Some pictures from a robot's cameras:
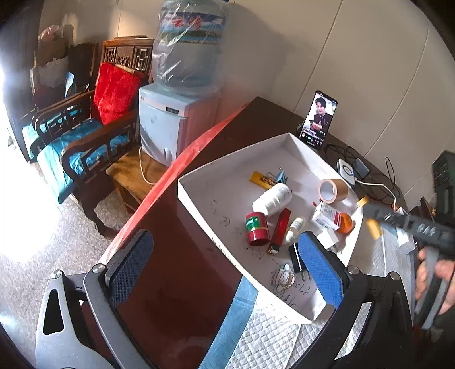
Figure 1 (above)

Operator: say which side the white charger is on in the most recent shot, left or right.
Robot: right
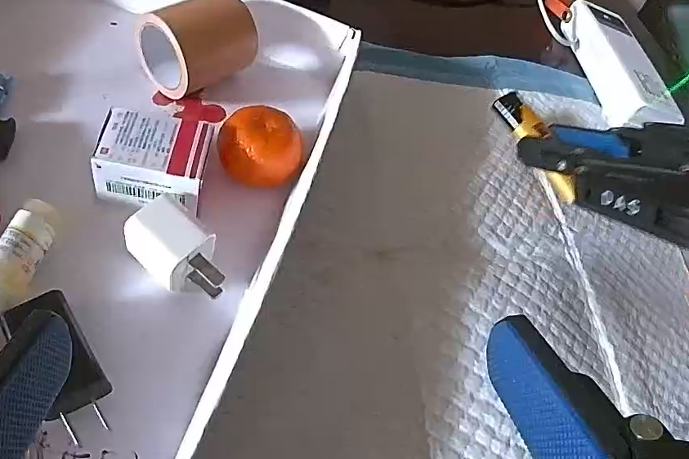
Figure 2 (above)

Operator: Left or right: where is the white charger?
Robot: left
